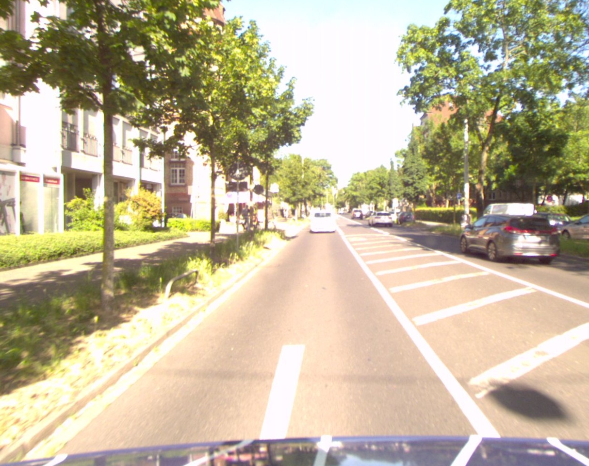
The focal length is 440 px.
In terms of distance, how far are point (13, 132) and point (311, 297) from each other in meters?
16.7

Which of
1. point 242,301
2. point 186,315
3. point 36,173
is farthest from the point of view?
point 36,173

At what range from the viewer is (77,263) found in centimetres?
1258

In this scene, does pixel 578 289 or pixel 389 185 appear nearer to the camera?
pixel 578 289

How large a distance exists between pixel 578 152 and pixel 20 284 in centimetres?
3588

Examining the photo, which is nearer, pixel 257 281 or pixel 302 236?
pixel 257 281

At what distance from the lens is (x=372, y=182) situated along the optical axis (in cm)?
6391

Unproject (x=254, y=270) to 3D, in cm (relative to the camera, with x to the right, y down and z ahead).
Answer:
(-106, 106, 1263)

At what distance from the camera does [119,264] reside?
1259 centimetres

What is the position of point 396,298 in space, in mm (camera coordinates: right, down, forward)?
(1943, 1199, 8142)

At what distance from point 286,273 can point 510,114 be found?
19858mm

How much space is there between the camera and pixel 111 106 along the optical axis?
5561mm

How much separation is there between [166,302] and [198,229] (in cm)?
2064

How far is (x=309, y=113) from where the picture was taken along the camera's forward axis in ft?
56.6

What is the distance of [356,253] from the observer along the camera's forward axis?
1641cm

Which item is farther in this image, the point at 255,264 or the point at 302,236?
the point at 302,236

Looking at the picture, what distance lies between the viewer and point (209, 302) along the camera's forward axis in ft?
26.9

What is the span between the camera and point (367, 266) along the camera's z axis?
12701mm

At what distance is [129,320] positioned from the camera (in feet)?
20.2

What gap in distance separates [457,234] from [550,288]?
18.4m

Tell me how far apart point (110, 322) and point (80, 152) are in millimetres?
17706

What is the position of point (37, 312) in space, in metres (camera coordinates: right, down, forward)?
(-3.75, 1.16, 6.92)

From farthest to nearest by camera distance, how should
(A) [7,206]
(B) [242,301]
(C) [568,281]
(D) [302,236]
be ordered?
(D) [302,236]
(A) [7,206]
(C) [568,281]
(B) [242,301]
